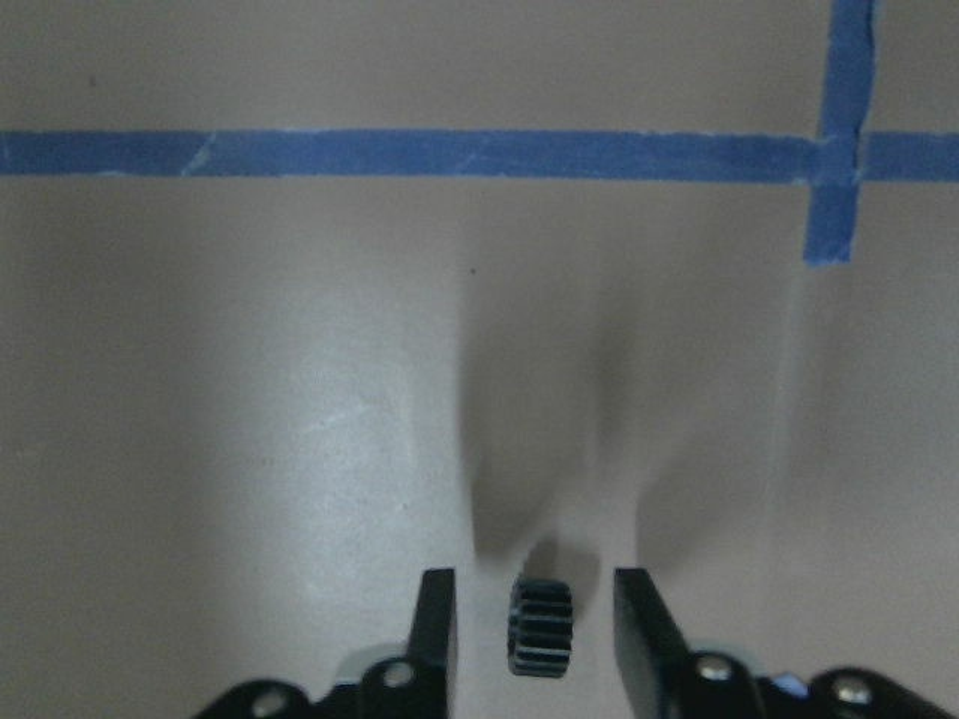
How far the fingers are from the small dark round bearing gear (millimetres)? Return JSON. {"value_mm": 6}
